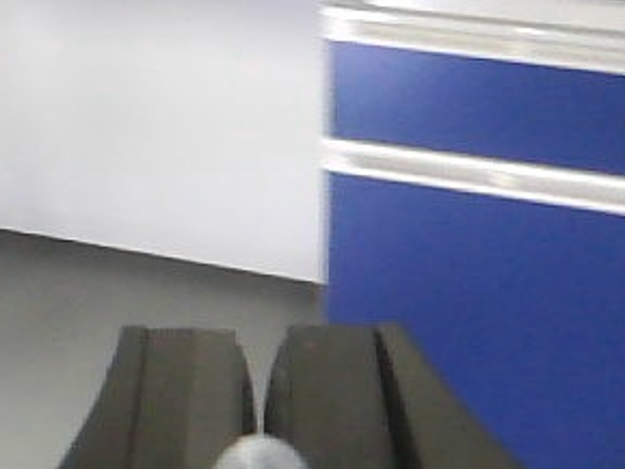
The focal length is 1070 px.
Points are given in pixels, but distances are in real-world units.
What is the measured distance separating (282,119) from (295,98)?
0.041m

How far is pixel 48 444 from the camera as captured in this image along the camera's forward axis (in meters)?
1.371

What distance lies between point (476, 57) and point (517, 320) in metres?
0.294

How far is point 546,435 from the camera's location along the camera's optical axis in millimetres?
1169

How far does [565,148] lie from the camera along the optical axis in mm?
944

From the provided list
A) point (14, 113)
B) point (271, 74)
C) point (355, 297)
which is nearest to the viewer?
point (355, 297)

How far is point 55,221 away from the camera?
5.273ft

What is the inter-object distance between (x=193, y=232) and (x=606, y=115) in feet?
2.547

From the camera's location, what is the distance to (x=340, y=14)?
0.916m

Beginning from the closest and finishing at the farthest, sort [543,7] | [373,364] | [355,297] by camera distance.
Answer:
[373,364], [543,7], [355,297]

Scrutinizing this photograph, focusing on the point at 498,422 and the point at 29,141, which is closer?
the point at 498,422

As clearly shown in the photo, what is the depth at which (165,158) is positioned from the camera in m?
1.479

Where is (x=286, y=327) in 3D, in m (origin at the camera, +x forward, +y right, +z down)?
(1.528, -0.036, 0.130)

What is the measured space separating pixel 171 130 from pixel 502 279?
57.3 centimetres

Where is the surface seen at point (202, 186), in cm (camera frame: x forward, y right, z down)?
(149.9, -15.4, -6.6)

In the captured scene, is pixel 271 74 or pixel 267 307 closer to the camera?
pixel 271 74

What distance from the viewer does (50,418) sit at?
1398mm

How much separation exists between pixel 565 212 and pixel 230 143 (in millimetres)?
574

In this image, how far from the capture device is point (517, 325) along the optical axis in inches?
42.53

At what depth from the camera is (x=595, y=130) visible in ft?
3.040

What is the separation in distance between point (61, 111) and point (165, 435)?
1419 mm

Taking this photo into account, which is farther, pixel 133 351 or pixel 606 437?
pixel 606 437

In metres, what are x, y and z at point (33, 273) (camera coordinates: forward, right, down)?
(1.603, -0.417, 0.059)
